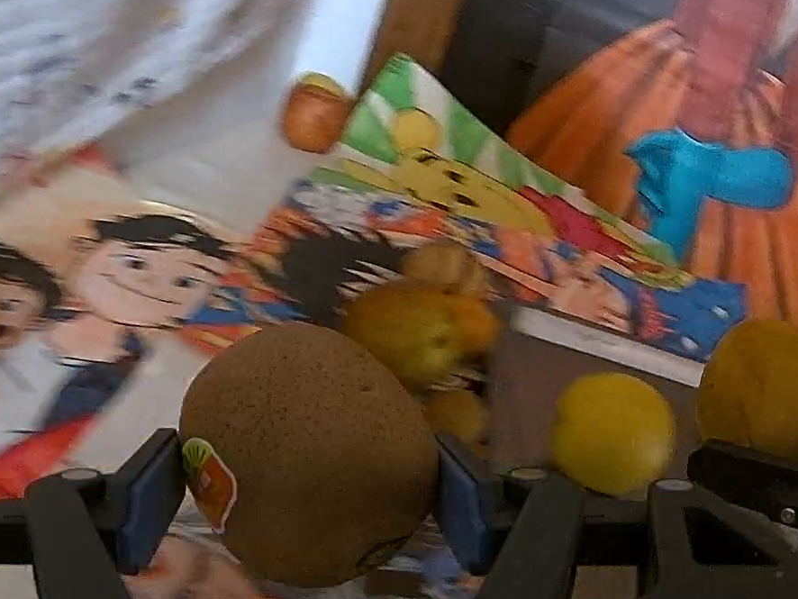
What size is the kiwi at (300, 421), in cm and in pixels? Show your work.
True size: about 5.5 cm
Endpoints: (264, 330), (362, 574)
Size in the image = sqrt((362 - 264)^2 + (574 - 330)^2) = 263 px
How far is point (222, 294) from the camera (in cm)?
33.9
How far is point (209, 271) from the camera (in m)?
0.359
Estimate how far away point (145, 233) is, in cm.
37.5
